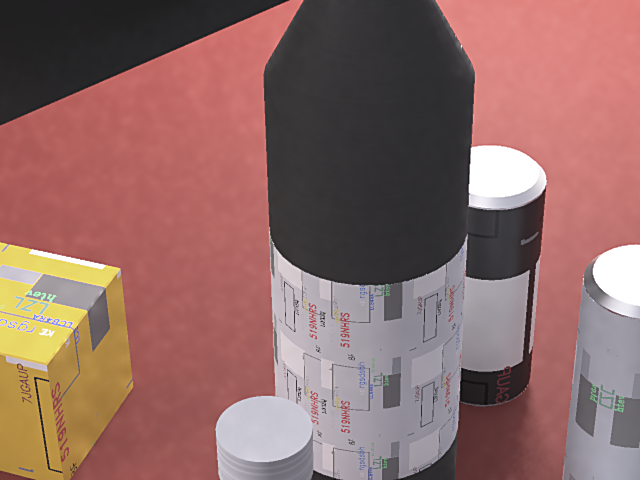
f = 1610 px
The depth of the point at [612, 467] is 75.3cm.
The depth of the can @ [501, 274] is 79.2cm.
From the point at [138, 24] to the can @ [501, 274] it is 179.1cm.
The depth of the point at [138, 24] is 250.8cm.
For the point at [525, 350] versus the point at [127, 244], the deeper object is the point at [127, 244].
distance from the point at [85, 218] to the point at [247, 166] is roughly 11.3cm
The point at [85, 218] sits 99.3cm from the camera.
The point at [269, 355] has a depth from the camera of 88.4cm.
